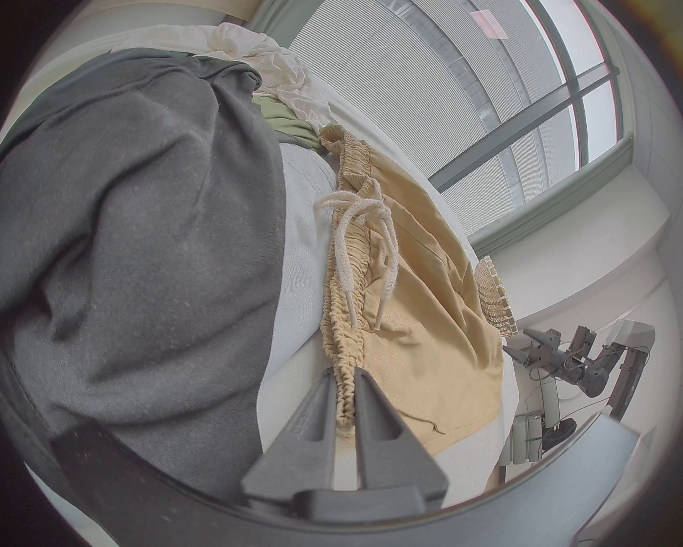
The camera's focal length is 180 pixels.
(1) Estimate depth: the spot at pixel (307, 315).
1) 4 in
2) 8 in
Solution: 1) 4 in
(2) distance from camera to the spot at pixel (462, 337)?
1) 6 in
2) 8 in
Solution: 2) 8 in
(3) Range to the spot at pixel (326, 257)?
1) 5 in
2) 2 in
3) 3 in
4) 8 in
Solution: 1) 5 in
(4) Which is closest to the camera between the spot at pixel (232, 116) and the spot at pixel (457, 259)?
1) the spot at pixel (232, 116)
2) the spot at pixel (457, 259)
Solution: 1) the spot at pixel (232, 116)
(5) camera distance: the spot at pixel (351, 380) less than the spot at pixel (301, 306)?
1) No
2) Yes
Solution: 2) Yes
(6) How far do you reckon the spot at pixel (462, 337) is from the spot at pixel (351, 380)?
1) 4 in
2) 9 in
3) 2 in
Solution: 2) 9 in
